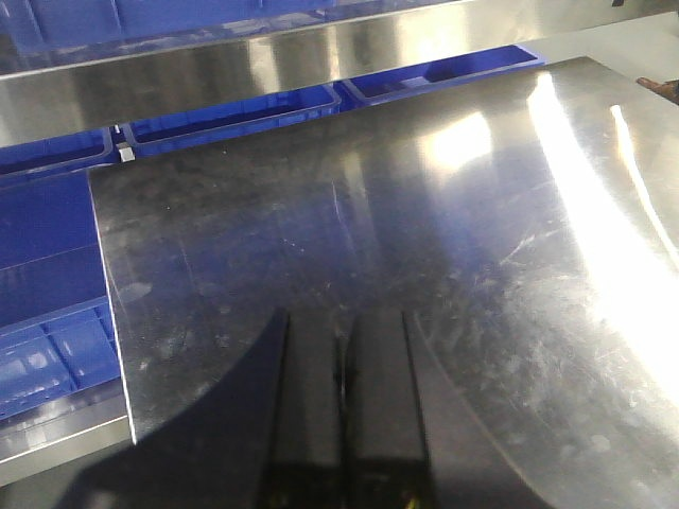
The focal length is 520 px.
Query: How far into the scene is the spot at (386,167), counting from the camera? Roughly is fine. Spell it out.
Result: Fifty centimetres
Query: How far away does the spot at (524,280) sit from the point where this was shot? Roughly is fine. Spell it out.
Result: Thirty-eight centimetres
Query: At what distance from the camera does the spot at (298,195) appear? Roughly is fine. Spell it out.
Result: Forty-seven centimetres
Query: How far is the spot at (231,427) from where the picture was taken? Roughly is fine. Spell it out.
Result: Seven centimetres
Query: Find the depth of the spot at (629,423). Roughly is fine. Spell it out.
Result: Thirty centimetres
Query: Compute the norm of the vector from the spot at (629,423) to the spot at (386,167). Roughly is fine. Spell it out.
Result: Twenty-nine centimetres
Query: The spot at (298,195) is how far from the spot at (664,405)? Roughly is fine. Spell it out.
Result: Thirty centimetres
